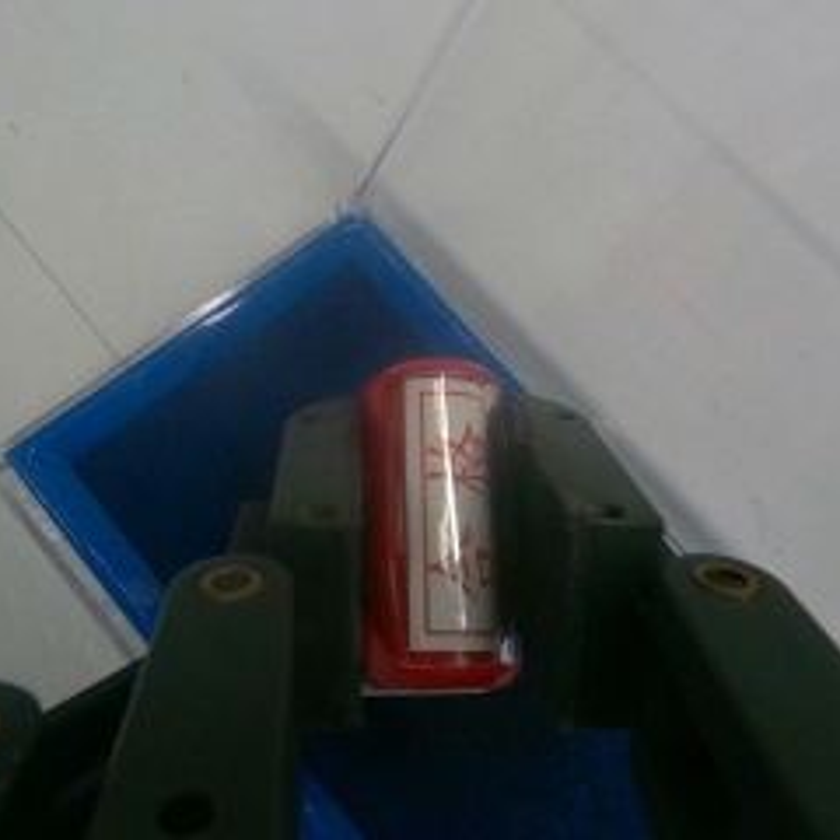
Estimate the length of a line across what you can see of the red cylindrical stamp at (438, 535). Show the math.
Actual span ≈ 3.9 cm
Edge pixels: (436, 358), (441, 687)
Apparent span = √((441 − 436)² + (687 − 358)²) = 329 px
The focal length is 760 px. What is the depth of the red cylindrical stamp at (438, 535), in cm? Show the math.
Distance = focal length × actual span / apparent span = 760 × 3.9 / 329 = 9.0 cm
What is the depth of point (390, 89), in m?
0.19
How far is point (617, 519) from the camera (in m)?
0.07
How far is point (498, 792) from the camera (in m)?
0.13
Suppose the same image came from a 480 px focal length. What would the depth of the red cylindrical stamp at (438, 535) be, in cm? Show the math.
Distance = focal length × actual span / apparent span = 480 × 3.9 / 329 = 5.7 cm
